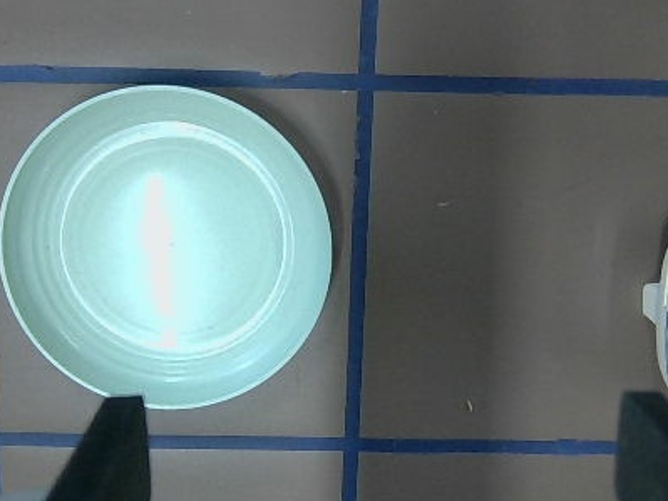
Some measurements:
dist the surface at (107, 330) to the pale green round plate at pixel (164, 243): 2.6 inches
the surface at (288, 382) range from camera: 19.8 inches
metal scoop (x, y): Not in frame
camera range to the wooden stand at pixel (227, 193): No wooden stand visible
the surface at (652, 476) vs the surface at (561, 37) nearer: The surface at (652, 476)
